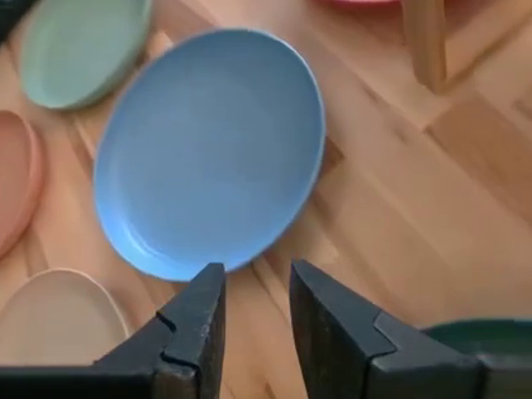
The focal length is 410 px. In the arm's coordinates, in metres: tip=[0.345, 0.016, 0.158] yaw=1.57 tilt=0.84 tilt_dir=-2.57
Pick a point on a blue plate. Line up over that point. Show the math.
Blue plate: at (213, 147)
Where the gripper would land: (381, 316)
Gap right in the image ≈ -0.110 m
Gap up in the image ≈ 0.135 m
Image right, in the arm's axes = (cos(yaw), sin(yaw)) = (cos(1.57), sin(1.57)) = (0.001, 1.000)
Image up, in the arm's axes = (-sin(yaw), cos(yaw)) = (-1.000, 0.001)
Move = gap right × image right + gap up × image up = -0.110 × (0.001, 1.000) + 0.135 × (-1.000, 0.001) = (-0.135, -0.110) m
Goal = tip + move = (0.345, 0.016) + (-0.135, -0.110) = (0.210, -0.094) m
Distance to move = √((-0.135)² + (-0.110)²) = 0.174 m
Lined up already (within 0.02 m)? 0.174 ≥ 0.02, so no
